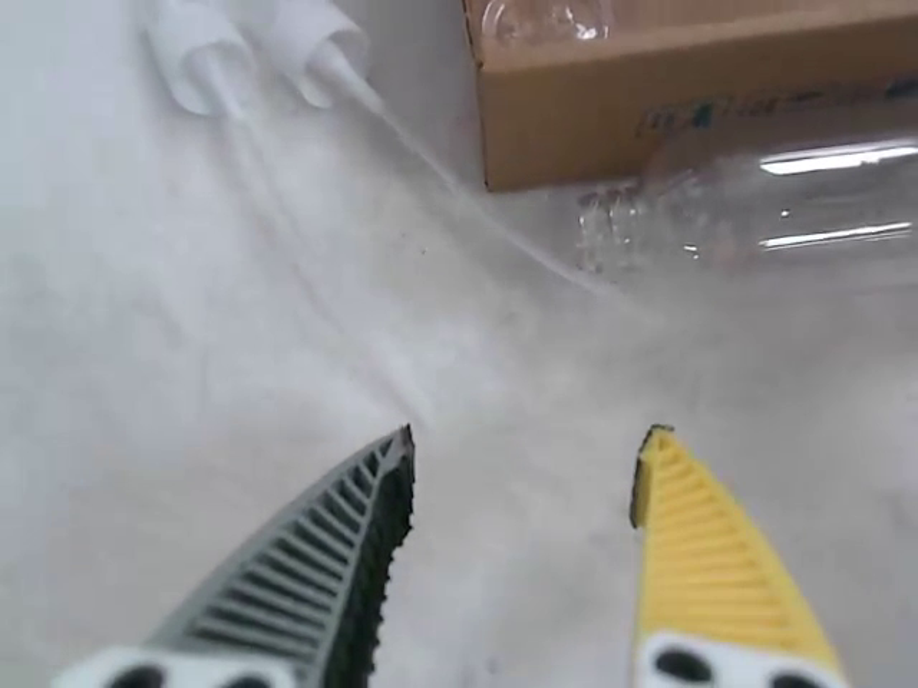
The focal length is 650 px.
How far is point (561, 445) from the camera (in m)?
0.166
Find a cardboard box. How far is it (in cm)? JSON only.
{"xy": [575, 111], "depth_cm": 15.0}
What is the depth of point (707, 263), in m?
0.174
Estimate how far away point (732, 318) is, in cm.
17.0
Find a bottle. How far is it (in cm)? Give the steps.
Position in the image: (798, 215)
Opposite edges: (748, 138), (748, 297)
Apparent span = 297 - 138 = 159 px
Real span ≈ 4.2 cm
Distance = focal length * real span / apparent span = 650 * 4.2 / 159 = 17.2 cm
